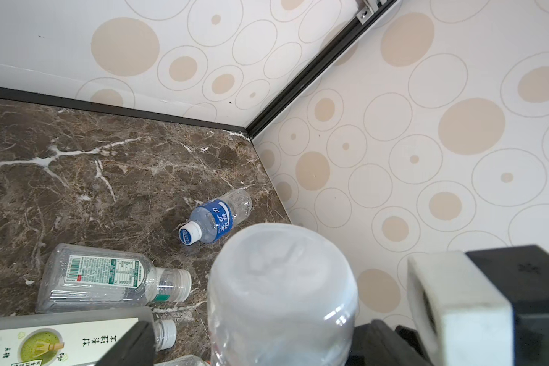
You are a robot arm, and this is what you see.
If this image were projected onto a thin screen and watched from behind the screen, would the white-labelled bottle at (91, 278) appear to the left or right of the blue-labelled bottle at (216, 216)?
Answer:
Right.
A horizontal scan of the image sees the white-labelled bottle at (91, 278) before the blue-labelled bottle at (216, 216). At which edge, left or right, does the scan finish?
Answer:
Right.
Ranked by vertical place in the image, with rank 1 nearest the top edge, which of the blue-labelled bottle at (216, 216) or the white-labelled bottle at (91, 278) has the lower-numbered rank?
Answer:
The blue-labelled bottle.
